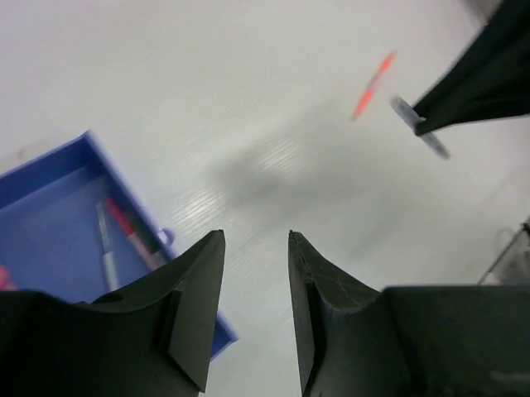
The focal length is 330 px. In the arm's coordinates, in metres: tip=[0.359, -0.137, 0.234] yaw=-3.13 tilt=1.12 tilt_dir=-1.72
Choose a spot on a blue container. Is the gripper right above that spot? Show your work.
Blue container: pixel (63, 195)
Spot straight below the gripper: (198, 260)
Gap right in the picture ≈ -0.137 m
Gap up in the picture ≈ 0.064 m
Picture right, in the arm's axes = (cos(yaw), sin(yaw)) = (cos(-3.13), sin(-3.13)) = (-1.000, -0.012)
Picture up, in the arm's axes = (-sin(yaw), cos(yaw)) = (0.012, -1.000)
Move = gap right * picture right + gap up * picture up = -0.137 * (-1.000, -0.012) + 0.064 * (0.012, -1.000) = (0.138, -0.062) m
New position = tip + move = (0.359, -0.137) + (0.138, -0.062) = (0.497, -0.199) m
Length of the move = sqrt(0.138^2 + (-0.062)^2) = 0.151 m
Lined up (within 0.02 m)? 0.151 >= 0.02, so no
